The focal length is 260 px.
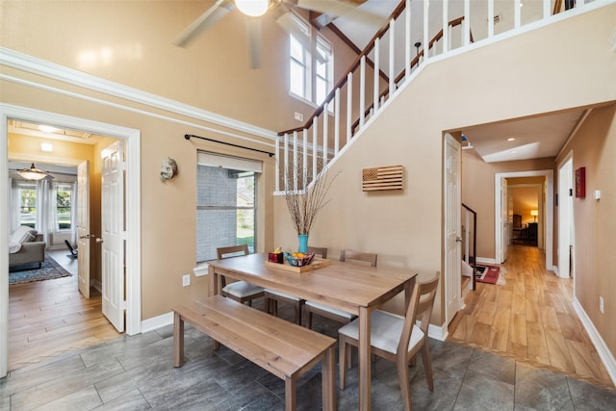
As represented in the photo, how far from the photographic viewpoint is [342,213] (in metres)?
3.37

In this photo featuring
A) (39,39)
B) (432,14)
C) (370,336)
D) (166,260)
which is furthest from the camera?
(432,14)

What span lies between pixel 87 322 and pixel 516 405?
417cm

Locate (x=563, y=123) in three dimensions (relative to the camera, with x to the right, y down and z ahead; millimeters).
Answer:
(3201, -1025, 3268)

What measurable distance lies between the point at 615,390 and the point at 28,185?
12.2 metres

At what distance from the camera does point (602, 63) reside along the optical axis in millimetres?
1912

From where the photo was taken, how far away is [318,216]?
3.60 m

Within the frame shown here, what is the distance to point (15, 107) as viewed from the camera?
2059 mm

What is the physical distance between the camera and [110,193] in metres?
3.04

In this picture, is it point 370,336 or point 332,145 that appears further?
point 332,145

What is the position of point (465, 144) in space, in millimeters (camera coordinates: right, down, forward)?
(3559, -1371, 5898)

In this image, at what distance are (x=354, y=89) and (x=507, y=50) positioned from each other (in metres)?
3.94

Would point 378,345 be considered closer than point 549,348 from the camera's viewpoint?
Yes

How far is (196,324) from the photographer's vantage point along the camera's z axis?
1.97 m

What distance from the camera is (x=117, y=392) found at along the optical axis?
1897mm

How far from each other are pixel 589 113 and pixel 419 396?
10.6 ft

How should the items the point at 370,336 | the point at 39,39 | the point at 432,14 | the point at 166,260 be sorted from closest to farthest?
the point at 370,336 → the point at 39,39 → the point at 166,260 → the point at 432,14

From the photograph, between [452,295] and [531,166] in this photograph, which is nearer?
[452,295]

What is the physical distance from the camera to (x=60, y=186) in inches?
326

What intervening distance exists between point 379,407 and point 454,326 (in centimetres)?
164

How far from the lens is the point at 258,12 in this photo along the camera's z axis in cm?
176

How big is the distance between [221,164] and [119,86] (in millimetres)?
1335

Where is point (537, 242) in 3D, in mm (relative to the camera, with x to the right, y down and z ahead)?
(7453, 1188, 8469)
